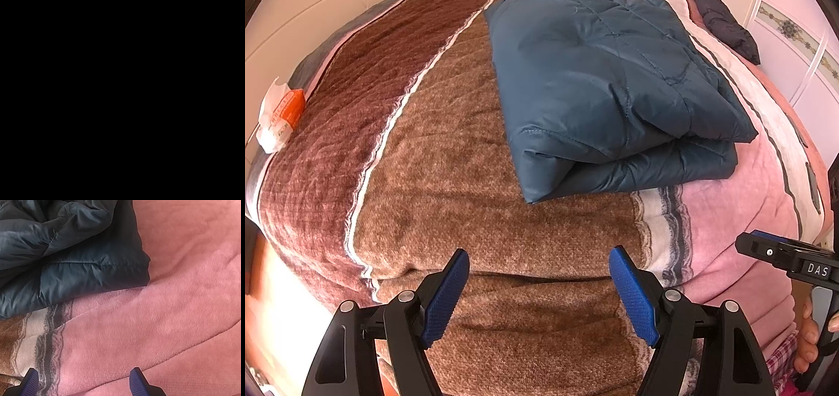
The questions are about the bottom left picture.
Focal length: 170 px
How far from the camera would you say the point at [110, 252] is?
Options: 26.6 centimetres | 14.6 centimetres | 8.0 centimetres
14.6 centimetres

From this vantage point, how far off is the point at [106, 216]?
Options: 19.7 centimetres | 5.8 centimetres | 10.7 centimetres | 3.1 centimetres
10.7 centimetres

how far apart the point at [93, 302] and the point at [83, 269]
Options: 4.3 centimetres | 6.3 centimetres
4.3 centimetres

